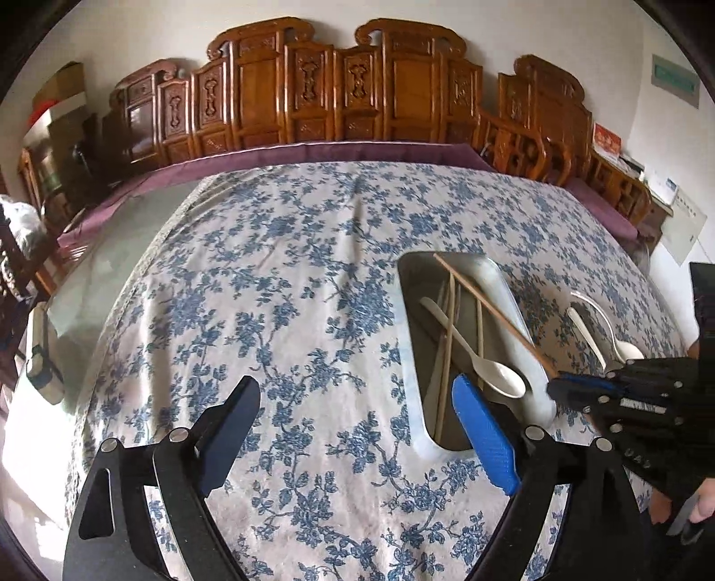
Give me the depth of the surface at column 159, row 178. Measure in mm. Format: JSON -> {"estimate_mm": 923}
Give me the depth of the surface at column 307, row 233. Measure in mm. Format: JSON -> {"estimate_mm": 402}
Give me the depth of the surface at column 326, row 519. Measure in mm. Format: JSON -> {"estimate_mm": 168}
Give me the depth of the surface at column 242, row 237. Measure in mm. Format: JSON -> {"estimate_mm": 398}
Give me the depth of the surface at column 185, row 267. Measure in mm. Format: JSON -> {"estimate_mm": 354}
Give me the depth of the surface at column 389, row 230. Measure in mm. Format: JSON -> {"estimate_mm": 408}
